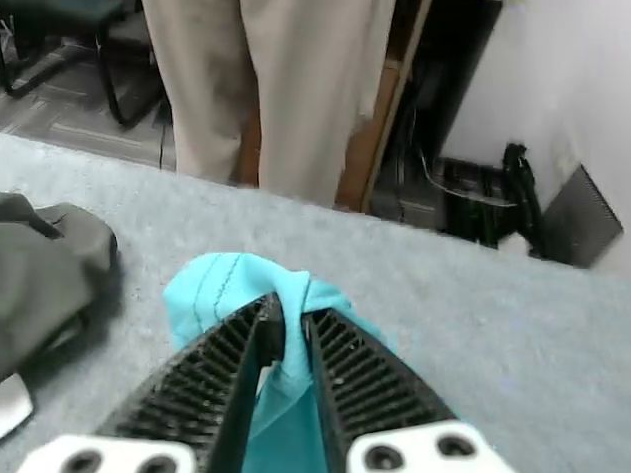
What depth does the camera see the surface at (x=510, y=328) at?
Approx. 13.4in.
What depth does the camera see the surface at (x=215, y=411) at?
Approx. 3.4in.
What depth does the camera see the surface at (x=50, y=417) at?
Approx. 10.2in.
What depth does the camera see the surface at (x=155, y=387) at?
Approx. 3.5in.
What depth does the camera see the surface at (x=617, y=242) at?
Approx. 34.8in.
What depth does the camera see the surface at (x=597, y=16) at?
Approx. 36.5in.
